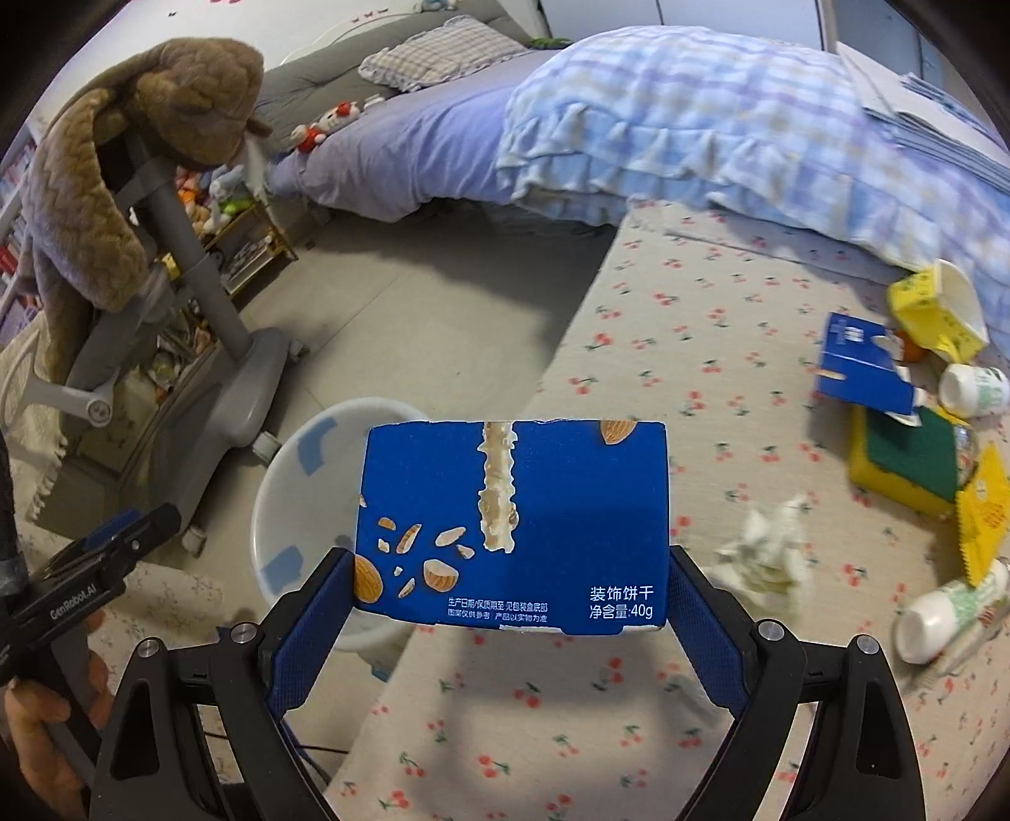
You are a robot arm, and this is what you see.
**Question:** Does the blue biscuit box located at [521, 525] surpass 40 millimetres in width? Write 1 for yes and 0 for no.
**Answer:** 1

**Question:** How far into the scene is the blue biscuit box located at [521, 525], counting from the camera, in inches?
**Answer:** 4.0

